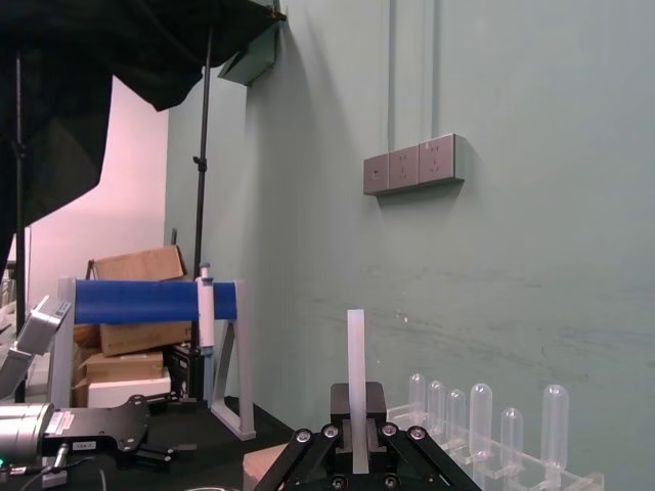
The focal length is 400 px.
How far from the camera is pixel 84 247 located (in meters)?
2.48

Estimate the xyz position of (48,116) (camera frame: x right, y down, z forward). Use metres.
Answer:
(-0.831, -0.400, 1.172)

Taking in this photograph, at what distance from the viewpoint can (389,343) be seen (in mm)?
945

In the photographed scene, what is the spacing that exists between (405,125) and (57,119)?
3.349 ft

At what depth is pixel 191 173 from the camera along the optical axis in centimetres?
232.3

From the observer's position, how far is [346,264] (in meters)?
1.09

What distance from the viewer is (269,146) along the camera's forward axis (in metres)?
1.48

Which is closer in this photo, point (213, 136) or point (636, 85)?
point (636, 85)

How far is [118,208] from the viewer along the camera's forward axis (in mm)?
2582

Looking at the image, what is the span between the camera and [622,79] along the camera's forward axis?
0.58 meters

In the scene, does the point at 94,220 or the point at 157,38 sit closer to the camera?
the point at 157,38

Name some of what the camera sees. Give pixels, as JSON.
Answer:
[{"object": "rod", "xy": [357, 359]}]

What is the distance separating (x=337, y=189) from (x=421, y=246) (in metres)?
0.35

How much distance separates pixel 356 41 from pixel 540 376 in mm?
931

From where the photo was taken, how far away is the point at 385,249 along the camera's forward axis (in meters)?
0.97

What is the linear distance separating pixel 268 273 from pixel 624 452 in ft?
3.65

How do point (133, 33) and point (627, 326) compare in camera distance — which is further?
point (133, 33)

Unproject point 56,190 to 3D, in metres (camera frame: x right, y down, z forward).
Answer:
(-0.814, -0.182, 1.183)
